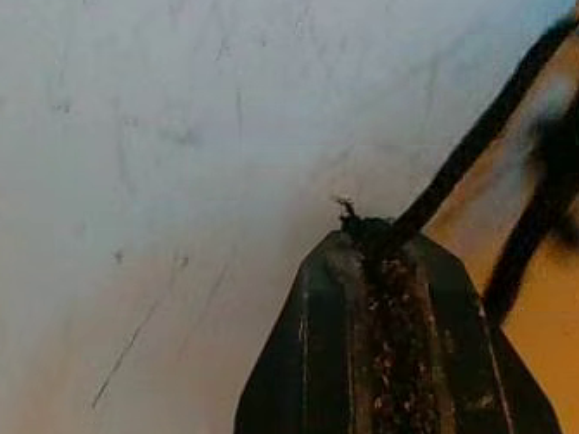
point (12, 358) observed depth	130 millimetres
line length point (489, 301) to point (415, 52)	39 millimetres
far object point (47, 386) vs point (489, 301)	point (47, 386)
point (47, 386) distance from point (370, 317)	74 millimetres
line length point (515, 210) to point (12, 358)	92 millimetres
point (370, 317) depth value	82 millimetres
